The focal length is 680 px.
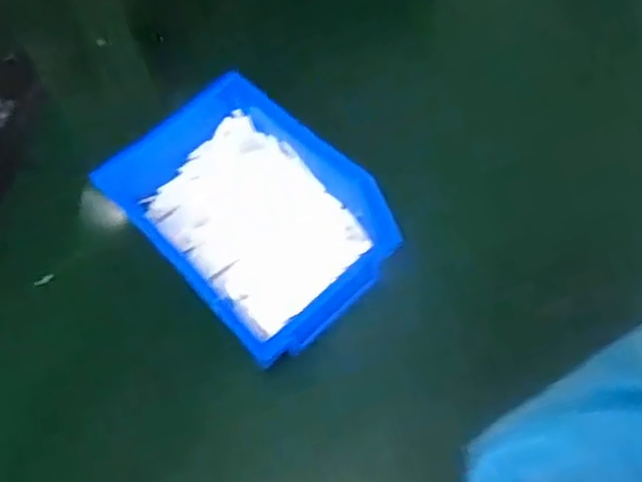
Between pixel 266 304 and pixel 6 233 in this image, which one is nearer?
pixel 266 304

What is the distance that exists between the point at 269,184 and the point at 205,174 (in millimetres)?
39

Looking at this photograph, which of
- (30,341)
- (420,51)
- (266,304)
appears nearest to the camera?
(266,304)

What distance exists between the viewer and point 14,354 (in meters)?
0.43

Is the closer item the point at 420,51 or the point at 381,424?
the point at 381,424

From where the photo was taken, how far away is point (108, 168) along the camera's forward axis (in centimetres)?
37.7

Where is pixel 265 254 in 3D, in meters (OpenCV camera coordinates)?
(-0.032, 0.008, 0.391)

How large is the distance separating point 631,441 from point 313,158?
0.704 feet

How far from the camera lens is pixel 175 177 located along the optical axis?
0.41 meters

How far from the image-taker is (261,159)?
1.344 feet

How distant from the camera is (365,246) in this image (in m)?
0.39

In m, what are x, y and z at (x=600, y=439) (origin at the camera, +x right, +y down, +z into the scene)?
(0.105, 0.074, 0.253)

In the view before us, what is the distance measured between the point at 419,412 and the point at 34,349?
0.25 metres

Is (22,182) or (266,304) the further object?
(22,182)

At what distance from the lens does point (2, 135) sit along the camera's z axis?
471 mm

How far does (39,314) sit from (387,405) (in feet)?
0.77

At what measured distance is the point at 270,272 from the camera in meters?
0.39

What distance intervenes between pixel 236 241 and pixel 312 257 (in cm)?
4.5

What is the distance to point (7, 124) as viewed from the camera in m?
0.47

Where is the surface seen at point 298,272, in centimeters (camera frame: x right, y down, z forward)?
(-1.3, 1.8, 39.0)

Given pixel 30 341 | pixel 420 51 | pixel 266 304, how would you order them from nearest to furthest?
1. pixel 266 304
2. pixel 30 341
3. pixel 420 51

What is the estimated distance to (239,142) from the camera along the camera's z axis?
0.41 meters

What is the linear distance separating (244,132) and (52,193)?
0.15m
